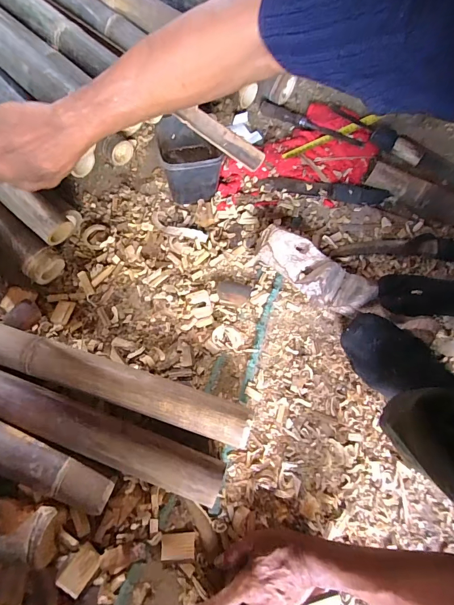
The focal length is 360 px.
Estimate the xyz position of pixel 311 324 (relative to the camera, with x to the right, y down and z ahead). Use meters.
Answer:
(0.149, 0.039, 0.627)

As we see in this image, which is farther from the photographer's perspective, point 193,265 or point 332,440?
point 193,265

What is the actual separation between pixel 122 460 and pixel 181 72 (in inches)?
18.20

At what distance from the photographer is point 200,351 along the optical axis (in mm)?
609

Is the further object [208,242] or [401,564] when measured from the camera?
[208,242]

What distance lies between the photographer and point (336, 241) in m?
0.682

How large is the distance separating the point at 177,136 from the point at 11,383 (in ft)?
1.633

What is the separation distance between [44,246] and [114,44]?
0.400m

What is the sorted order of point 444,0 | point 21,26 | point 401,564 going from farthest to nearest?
point 21,26 → point 401,564 → point 444,0

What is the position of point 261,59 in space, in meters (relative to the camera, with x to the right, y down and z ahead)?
(0.032, -0.226, 0.332)

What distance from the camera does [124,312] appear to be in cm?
62.8

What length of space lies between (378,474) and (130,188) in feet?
2.209

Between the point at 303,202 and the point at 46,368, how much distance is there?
0.544 meters

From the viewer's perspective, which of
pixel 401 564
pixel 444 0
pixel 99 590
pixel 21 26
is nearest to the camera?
pixel 444 0

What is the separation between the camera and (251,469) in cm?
53.4

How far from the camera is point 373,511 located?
52.0 centimetres

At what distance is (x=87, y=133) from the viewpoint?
392 mm

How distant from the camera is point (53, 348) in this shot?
540 mm

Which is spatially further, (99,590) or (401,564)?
(99,590)

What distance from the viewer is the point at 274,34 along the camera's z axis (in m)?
0.298

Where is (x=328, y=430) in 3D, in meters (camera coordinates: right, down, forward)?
(0.160, 0.201, 0.558)

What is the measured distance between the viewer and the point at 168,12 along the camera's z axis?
0.641m

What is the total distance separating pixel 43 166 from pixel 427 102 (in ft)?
1.312
